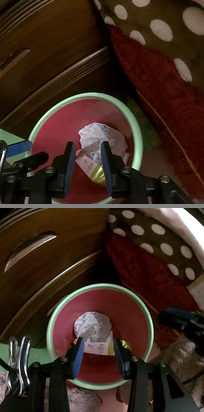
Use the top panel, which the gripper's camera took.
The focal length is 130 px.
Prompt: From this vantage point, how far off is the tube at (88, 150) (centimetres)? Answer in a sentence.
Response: From the lens, the tube at (88, 150) is about 39.1 centimetres away.

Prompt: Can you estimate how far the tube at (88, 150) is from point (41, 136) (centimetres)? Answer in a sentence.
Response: distance from point (41, 136) to the tube at (88, 150) is roughly 16.8 centimetres

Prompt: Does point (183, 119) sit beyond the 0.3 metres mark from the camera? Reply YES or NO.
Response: NO

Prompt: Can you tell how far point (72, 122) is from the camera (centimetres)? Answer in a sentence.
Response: From the viewpoint of this photo, point (72, 122) is 35.8 centimetres away.

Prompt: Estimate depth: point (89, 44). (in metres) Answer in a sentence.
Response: From the lens, point (89, 44) is about 0.263 metres away.

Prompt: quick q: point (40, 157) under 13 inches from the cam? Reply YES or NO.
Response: YES

